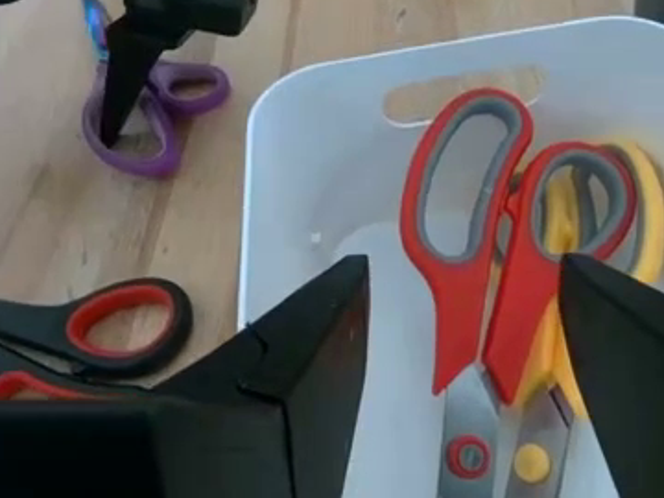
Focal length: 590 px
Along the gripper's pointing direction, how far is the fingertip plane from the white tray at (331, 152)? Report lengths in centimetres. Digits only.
10.5
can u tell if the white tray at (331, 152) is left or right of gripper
left
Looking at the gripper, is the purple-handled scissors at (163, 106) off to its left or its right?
left
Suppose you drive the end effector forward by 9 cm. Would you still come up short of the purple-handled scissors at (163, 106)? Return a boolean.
True
